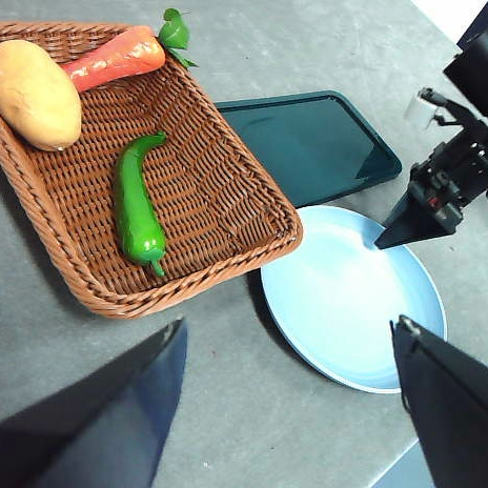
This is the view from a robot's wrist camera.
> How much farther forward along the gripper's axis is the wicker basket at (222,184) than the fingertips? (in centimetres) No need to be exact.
31 centimetres along the approach axis.
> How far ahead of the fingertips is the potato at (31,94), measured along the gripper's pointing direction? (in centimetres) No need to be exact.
26 centimetres from the fingertips.
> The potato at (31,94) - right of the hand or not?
no
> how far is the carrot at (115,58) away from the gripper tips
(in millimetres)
Around 393 millimetres to the carrot at (115,58).
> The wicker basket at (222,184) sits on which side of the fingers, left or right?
For the wicker basket at (222,184), it's left.
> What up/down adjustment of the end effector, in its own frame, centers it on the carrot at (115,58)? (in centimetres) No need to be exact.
The gripper's vertical error to the carrot at (115,58), expressed in its own frame, is 7 centimetres up.
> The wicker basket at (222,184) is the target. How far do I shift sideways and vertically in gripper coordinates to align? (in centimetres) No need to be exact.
The gripper should go 6 centimetres to the left and 4 centimetres down.
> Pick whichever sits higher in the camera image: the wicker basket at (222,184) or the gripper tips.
In the camera image, the wicker basket at (222,184) appears higher than the gripper tips.
